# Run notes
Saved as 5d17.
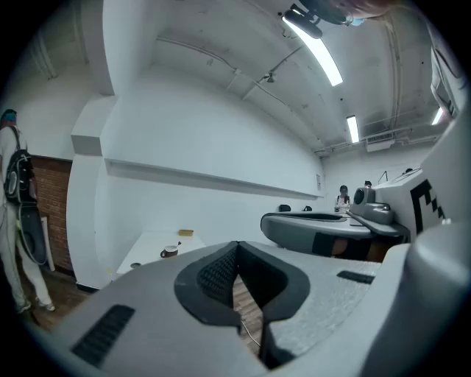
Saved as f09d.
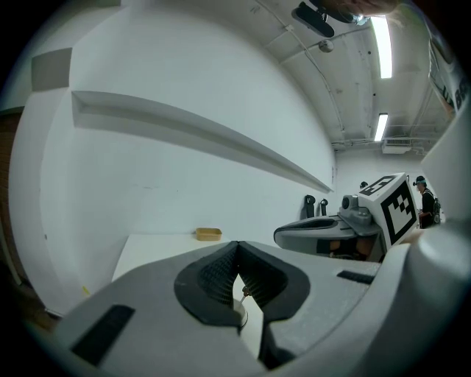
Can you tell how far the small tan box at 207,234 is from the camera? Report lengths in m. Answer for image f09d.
0.664 metres.
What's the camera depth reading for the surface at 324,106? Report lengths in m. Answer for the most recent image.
1.752 metres.
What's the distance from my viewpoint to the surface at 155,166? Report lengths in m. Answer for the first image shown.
1.047 metres.
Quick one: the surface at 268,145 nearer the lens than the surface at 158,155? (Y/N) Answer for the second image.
N.
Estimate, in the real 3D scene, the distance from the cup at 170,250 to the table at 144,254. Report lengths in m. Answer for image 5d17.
0.210 metres.
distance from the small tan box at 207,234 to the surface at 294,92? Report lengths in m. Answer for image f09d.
2.231 metres.
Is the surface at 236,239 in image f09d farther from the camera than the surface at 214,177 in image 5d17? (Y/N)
N.
